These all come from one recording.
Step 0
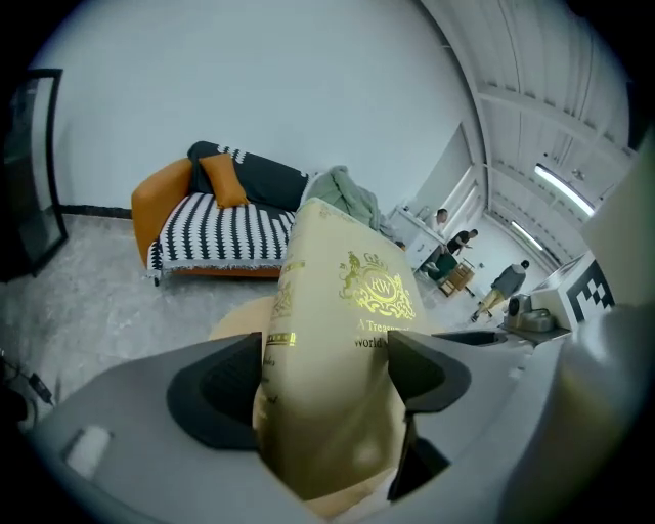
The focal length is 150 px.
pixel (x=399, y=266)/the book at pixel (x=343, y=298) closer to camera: The book at pixel (x=343, y=298).
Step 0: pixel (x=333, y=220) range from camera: 13 cm.
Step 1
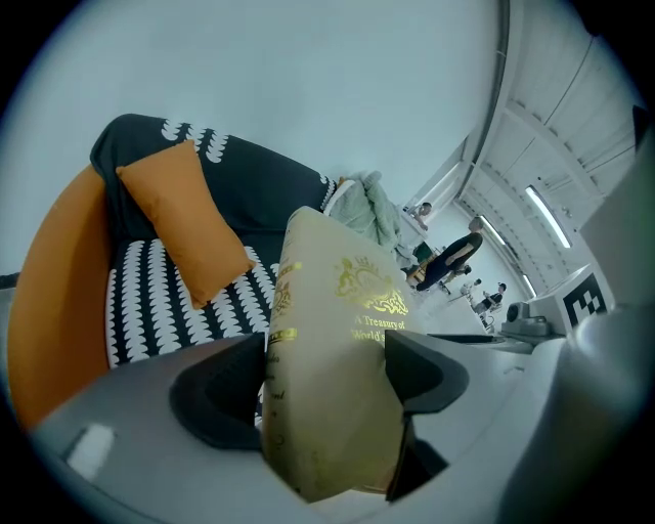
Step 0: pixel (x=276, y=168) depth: 98 cm.
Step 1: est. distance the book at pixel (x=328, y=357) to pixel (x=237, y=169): 54 cm.
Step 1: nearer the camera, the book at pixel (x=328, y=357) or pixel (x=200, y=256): The book at pixel (x=328, y=357).
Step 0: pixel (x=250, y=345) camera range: 6 cm.
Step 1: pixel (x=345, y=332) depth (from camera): 9 cm.
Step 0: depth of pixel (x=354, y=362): 8 cm.
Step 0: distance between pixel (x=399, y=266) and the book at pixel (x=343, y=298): 8 cm.
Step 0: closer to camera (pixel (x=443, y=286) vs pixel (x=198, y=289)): Pixel (x=198, y=289).
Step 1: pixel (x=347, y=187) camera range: 71 cm.
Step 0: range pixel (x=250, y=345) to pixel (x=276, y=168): 120 cm.
